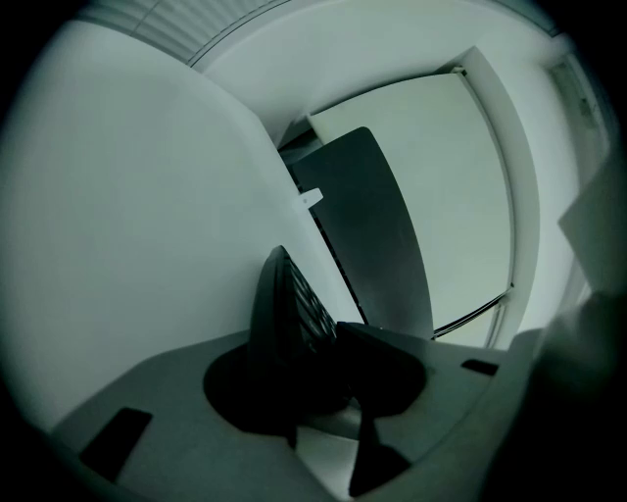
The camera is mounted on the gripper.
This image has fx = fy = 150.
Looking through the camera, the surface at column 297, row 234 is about 11.1 inches away.
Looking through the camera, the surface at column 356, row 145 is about 12.8 inches away.
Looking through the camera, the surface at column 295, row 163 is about 14.7 inches away.
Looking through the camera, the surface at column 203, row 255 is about 3.9 inches away.
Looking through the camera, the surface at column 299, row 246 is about 10.5 inches away.
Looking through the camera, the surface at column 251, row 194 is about 7.5 inches away.
